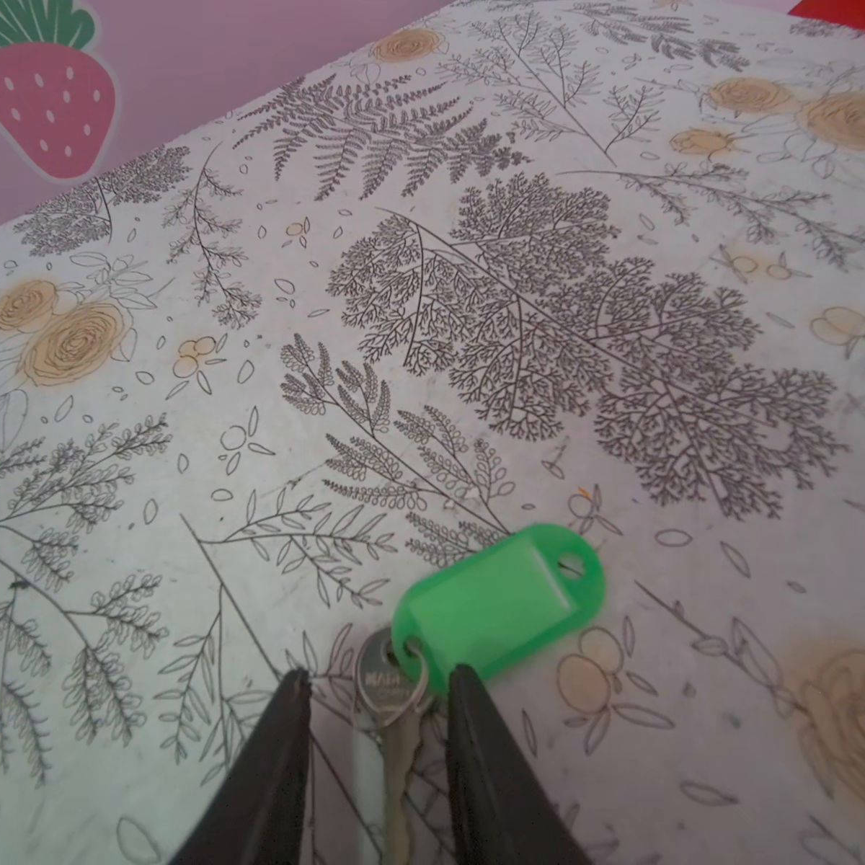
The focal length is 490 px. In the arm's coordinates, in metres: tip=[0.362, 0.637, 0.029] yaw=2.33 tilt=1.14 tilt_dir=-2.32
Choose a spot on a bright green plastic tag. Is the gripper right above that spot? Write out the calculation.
Bright green plastic tag: at (486, 609)
Going straight down, the gripper lands at: (379, 706)
Error right in the image ≈ 0.025 m
Error up in the image ≈ 0.016 m
Image right, in the arm's axes = (cos(yaw), sin(yaw)) = (cos(2.33), sin(2.33)) = (-0.688, 0.725)
Image up, in the arm's axes = (-sin(yaw), cos(yaw)) = (-0.725, -0.688)
Move = error right * image right + error up * image up = 0.025 * (-0.688, 0.725) + 0.016 * (-0.725, -0.688) = (-0.029, 0.007) m
Target = tip + move = (0.362, 0.637) + (-0.029, 0.007) = (0.333, 0.644) m
Distance to move = sqrt((-0.029)^2 + 0.007^2) = 0.030 m
Lined up (within 0.02 m)? 0.030 >= 0.02, so no
